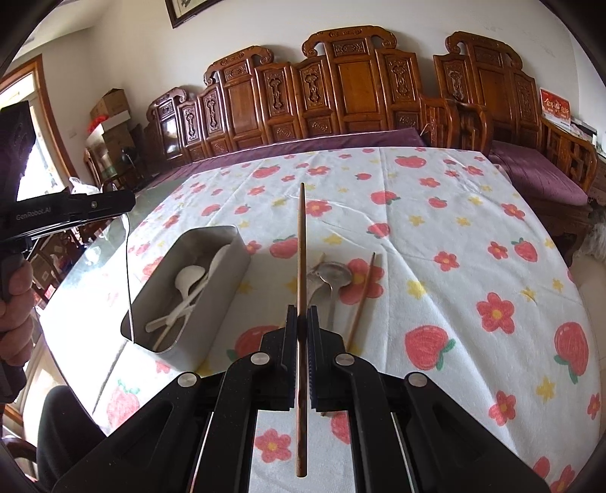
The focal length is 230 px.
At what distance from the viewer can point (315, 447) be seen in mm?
150

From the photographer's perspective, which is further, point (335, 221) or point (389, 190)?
point (389, 190)

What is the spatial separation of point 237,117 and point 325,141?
0.645 meters

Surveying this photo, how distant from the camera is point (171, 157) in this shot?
61.39 inches

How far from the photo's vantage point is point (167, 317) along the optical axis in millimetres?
272

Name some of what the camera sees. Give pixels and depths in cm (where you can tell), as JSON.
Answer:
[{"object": "chopstick", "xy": [300, 247]}, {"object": "tablecloth", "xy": [455, 228], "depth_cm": 29.9}]

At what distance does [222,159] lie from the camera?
1278mm

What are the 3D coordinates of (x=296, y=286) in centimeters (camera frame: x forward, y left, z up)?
(29.2, 0.6, -3.8)

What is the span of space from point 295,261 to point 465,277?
0.228 m

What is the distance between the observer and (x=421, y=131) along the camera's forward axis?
95.2cm

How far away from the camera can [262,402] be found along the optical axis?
6.5 cm

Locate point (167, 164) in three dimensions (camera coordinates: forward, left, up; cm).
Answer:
(160.3, 111.7, 76.1)

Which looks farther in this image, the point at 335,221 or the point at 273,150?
the point at 273,150

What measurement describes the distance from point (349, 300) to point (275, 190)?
0.334 meters

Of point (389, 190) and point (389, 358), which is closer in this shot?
point (389, 358)

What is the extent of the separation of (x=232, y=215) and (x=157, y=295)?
0.766ft

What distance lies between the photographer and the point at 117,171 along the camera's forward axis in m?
1.382

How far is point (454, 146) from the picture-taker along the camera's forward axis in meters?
0.568
